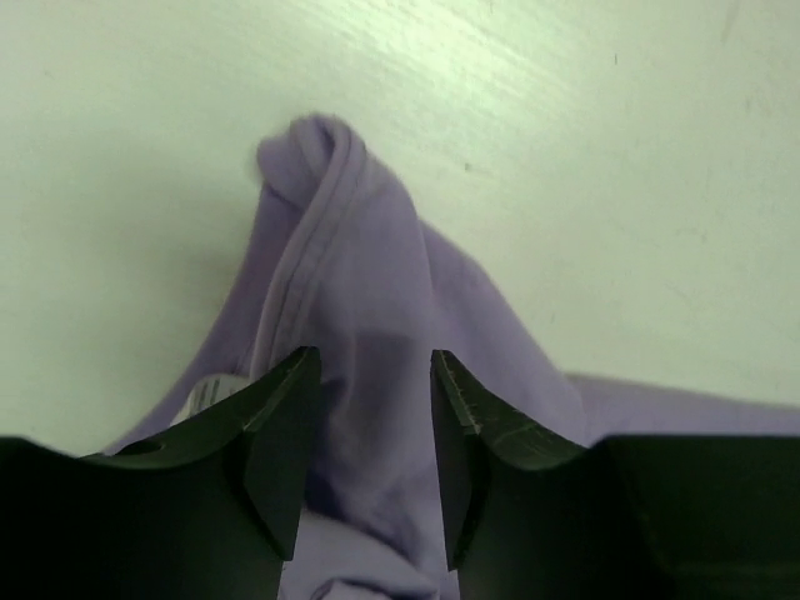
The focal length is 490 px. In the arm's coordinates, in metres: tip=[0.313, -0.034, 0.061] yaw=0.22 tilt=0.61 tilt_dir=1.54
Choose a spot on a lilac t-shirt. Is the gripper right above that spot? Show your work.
Lilac t-shirt: at (345, 275)
Going straight down, the gripper lands at: (363, 331)
Gap right in the picture ≈ -0.006 m
Gap up in the picture ≈ 0.020 m
Picture right, in the arm's axes = (cos(yaw), sin(yaw)) = (cos(0.22), sin(0.22)) = (0.976, 0.218)
Picture up, in the arm's axes = (-sin(yaw), cos(yaw)) = (-0.218, 0.976)
Move = gap right × picture right + gap up × picture up = -0.006 × (0.976, 0.218) + 0.020 × (-0.218, 0.976) = (-0.010, 0.018) m
New position = tip + move = (0.313, -0.034) + (-0.010, 0.018) = (0.303, -0.016) m
Distance to move = √((-0.010)² + 0.018²) = 0.021 m
Lined up (within 0.02 m)? 0.021 ≥ 0.02, so no
